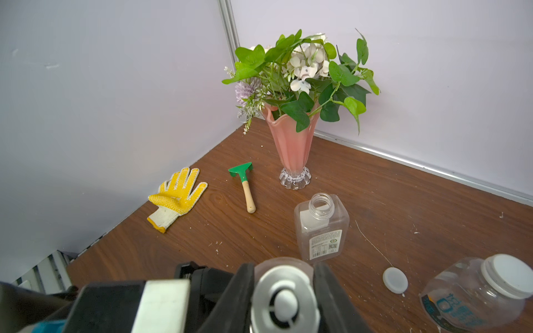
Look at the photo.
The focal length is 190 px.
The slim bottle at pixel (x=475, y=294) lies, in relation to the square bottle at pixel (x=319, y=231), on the right side of it in the image.
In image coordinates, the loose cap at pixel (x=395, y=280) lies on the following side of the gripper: right.
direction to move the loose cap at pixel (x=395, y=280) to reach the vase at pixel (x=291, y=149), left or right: left
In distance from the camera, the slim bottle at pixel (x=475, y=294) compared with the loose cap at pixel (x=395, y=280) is closer.
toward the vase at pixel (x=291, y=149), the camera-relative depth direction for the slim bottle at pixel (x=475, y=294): farther
